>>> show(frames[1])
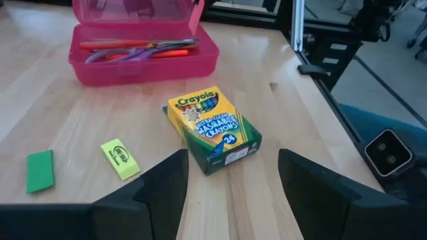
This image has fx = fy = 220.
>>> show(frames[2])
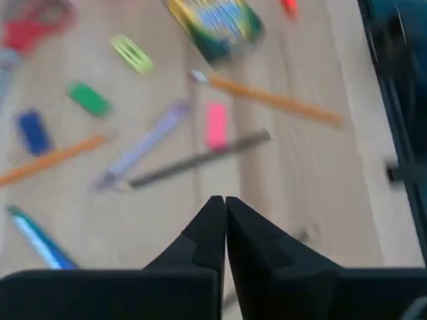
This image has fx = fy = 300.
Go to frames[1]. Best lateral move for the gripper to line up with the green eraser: left.
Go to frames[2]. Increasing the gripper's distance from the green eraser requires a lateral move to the right.
